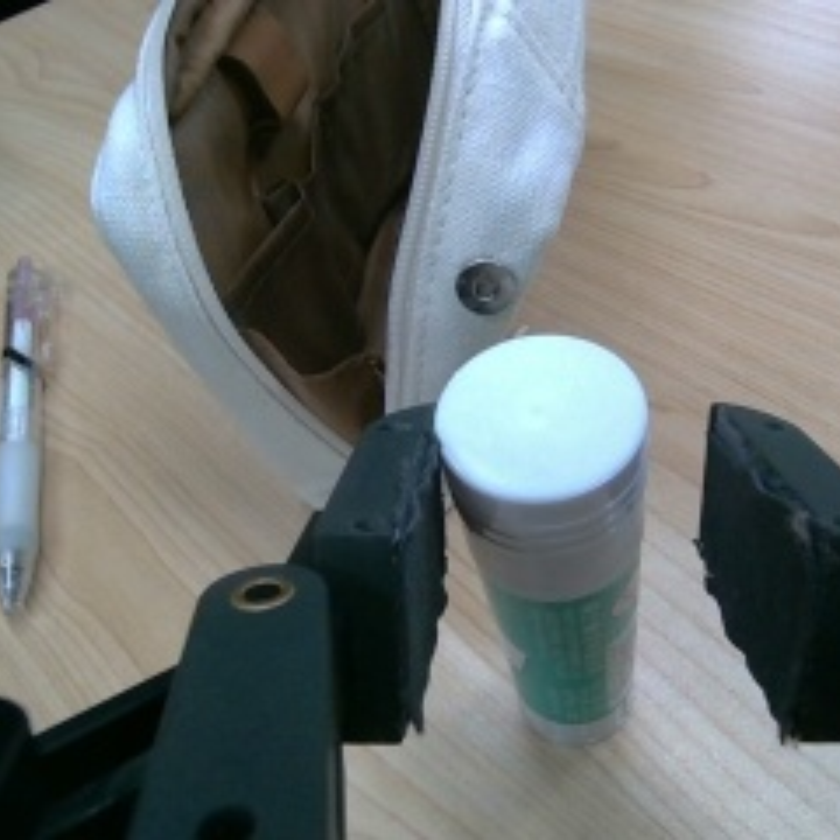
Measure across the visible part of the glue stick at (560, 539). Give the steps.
True size ≈ 2.1 cm
Endpoints: (470, 539), (642, 539)
Apparent size = 642 - 470 = 172 px
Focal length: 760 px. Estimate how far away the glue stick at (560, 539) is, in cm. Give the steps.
Depth = focal length · true size / apparent size = 760 · 2.1 / 172 = 9.3 cm
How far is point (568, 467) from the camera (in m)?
0.085
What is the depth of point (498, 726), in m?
0.163
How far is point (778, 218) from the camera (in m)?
0.254
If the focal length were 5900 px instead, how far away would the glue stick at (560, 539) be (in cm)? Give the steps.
Depth = focal length · true size / apparent size = 5900 · 2.1 / 172 = 72.0 cm
